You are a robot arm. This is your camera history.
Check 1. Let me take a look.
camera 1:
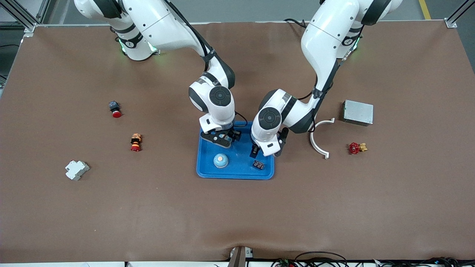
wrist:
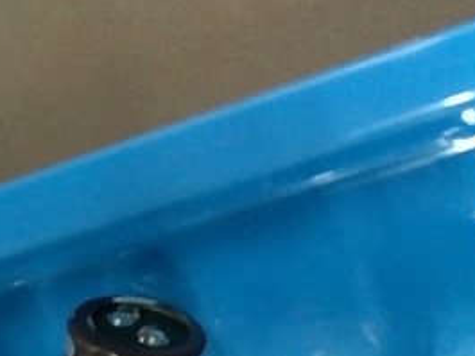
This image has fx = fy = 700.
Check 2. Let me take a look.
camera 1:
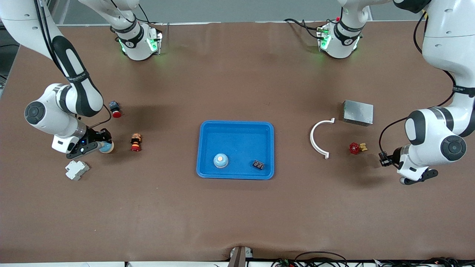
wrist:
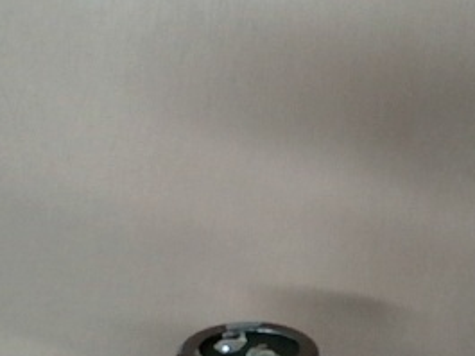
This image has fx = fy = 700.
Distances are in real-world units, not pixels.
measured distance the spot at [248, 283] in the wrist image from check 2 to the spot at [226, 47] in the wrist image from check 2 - 65 mm.
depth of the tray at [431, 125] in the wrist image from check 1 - 121 mm.
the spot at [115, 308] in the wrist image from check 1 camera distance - 153 mm.
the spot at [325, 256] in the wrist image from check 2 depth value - 189 mm.
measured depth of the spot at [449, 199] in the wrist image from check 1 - 150 mm.
